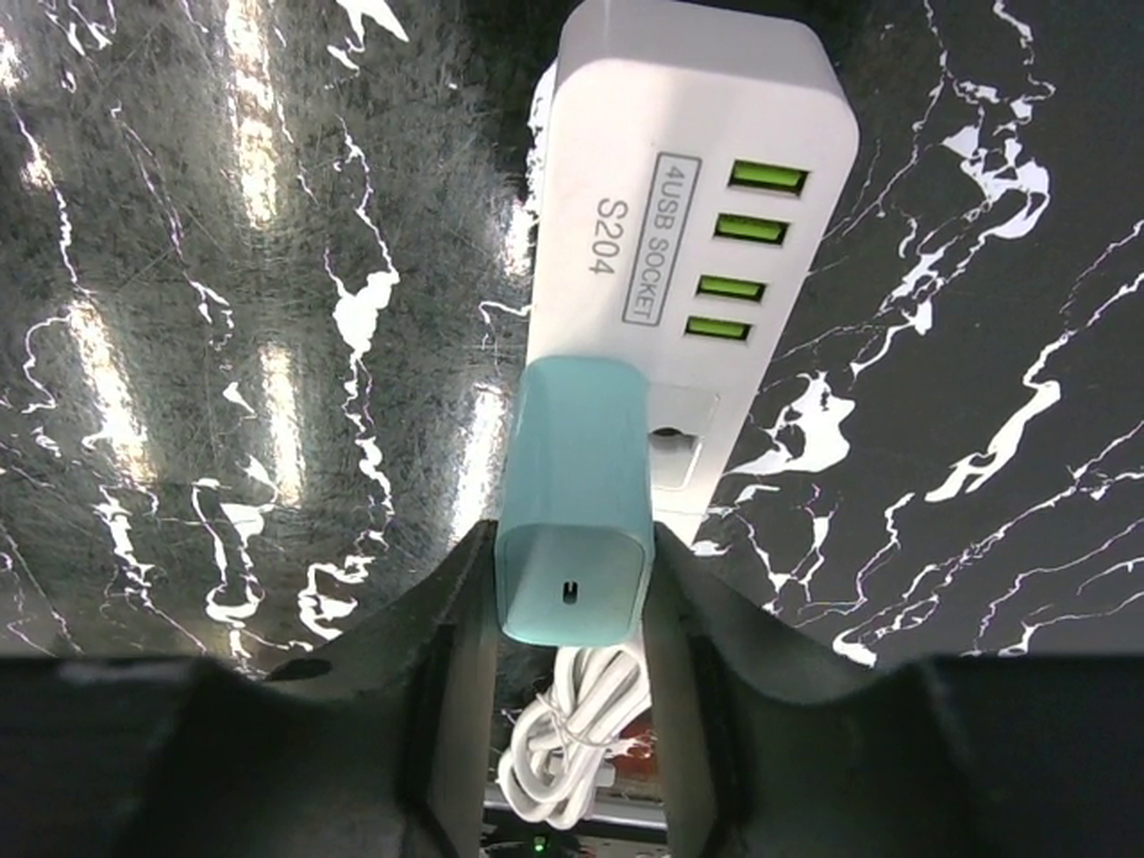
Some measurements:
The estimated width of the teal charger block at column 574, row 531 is 3 cm.
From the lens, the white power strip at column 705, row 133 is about 11 cm away.
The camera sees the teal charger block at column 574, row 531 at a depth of 12 cm.
